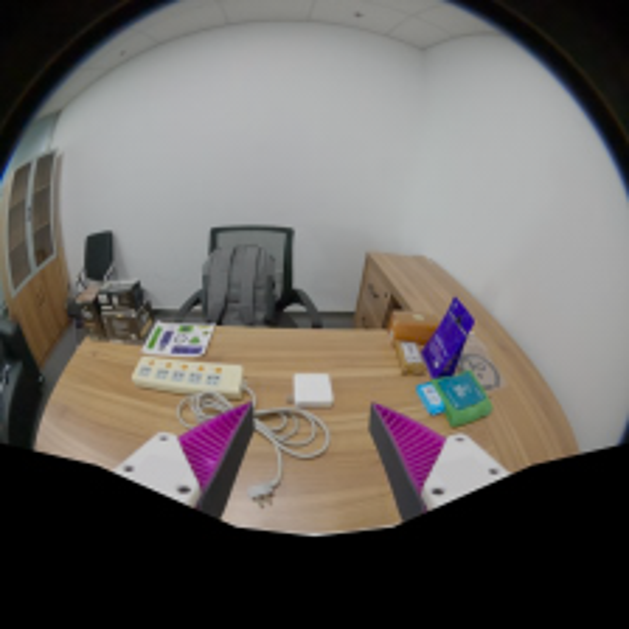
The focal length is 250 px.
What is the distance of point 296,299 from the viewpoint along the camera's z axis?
1.173 metres

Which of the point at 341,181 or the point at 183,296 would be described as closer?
the point at 341,181

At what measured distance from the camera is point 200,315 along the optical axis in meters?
1.818

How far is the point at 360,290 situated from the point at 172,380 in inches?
47.34

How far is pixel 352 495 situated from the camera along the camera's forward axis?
1.049 feet

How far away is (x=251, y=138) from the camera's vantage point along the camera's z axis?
119.1cm

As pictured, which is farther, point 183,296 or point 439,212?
point 183,296

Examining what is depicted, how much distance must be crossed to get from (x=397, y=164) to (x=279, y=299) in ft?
4.035

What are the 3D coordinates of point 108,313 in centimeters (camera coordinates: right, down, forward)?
(-55.0, -0.1, 47.4)

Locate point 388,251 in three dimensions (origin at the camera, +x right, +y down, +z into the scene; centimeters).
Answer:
(56.2, -47.3, 177.0)

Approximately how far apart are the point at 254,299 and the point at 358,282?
1060mm

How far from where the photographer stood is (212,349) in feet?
1.921

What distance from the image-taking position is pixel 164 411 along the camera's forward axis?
1.314 feet

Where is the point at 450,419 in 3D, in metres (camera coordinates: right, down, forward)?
(0.299, 0.234, 0.443)

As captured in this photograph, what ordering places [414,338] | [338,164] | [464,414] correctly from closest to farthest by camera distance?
[464,414], [414,338], [338,164]

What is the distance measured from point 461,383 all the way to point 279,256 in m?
0.930

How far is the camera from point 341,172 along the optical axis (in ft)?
4.610

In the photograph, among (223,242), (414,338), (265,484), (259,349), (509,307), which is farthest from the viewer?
(223,242)

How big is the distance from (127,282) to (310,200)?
1273 mm

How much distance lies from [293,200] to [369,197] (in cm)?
51.9

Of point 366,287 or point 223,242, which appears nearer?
point 223,242

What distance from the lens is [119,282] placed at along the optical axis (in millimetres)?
496

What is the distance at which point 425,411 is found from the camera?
1.575 feet
